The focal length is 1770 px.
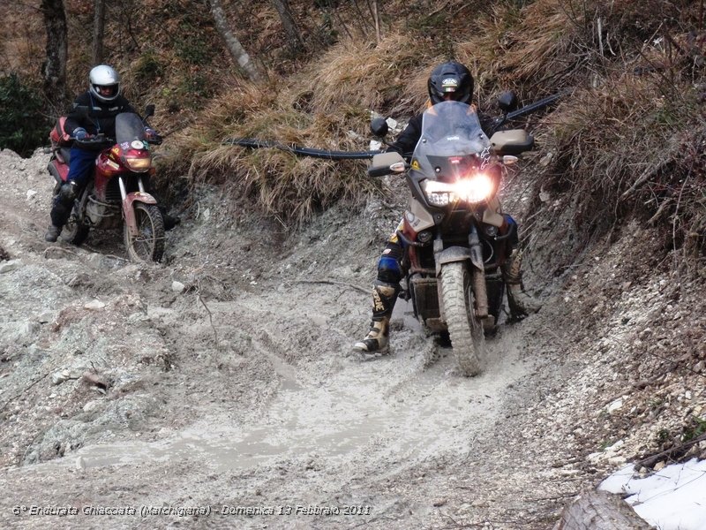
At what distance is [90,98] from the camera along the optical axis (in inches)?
787

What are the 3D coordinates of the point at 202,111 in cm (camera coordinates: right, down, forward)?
(-197, -200, 2314)

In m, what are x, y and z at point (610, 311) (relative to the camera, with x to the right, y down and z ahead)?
(1.74, 0.31, 11.97)

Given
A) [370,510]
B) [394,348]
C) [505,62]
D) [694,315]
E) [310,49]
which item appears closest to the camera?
[370,510]

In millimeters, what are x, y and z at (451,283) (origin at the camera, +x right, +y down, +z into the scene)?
(645, 119, 11593)

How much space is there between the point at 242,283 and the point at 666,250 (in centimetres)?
720

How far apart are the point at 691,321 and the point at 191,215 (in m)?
12.2

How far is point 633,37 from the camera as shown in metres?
16.7

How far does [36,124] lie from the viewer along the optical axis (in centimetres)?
2936

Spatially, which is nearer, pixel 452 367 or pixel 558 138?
pixel 452 367

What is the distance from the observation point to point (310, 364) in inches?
522

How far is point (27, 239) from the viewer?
19741 mm

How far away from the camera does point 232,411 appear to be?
36.2 feet

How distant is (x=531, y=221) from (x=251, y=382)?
4141 mm

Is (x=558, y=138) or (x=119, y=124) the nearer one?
(x=558, y=138)

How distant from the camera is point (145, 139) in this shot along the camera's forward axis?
768 inches

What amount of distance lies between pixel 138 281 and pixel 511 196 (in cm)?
362

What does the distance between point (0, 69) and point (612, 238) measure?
21.1 metres

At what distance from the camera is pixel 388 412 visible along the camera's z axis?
36.2 ft

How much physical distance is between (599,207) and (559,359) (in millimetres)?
2614

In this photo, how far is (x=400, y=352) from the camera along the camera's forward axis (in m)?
13.5

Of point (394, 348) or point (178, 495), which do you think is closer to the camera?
point (178, 495)

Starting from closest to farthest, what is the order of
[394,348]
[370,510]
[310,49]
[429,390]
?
[370,510] → [429,390] → [394,348] → [310,49]
